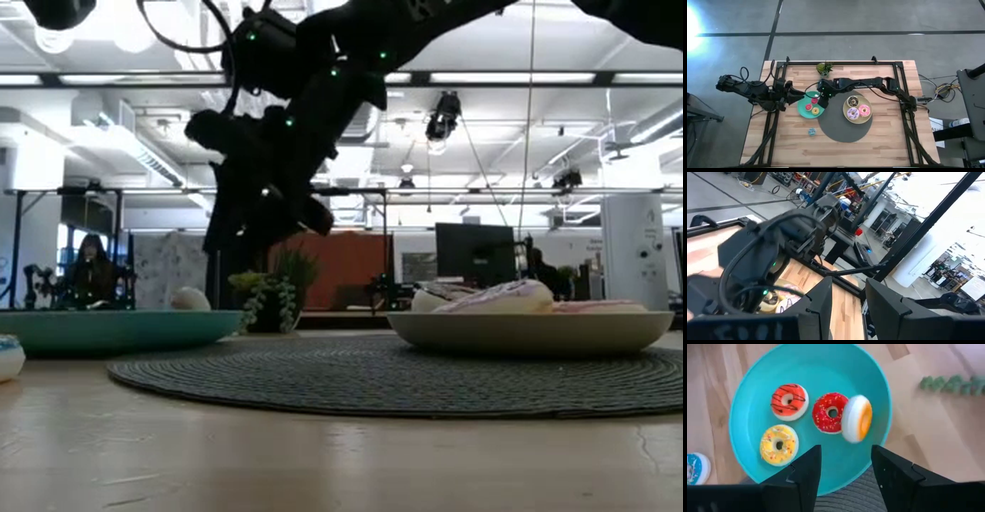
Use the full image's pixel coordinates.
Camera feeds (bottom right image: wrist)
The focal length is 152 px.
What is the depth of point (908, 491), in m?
0.066
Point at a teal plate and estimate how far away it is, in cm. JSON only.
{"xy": [752, 372], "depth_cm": 20.3}
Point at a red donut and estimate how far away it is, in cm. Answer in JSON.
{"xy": [828, 412], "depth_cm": 18.0}
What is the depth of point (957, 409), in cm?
17.2
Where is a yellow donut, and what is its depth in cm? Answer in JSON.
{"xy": [778, 444], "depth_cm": 18.6}
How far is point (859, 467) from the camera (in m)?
0.155
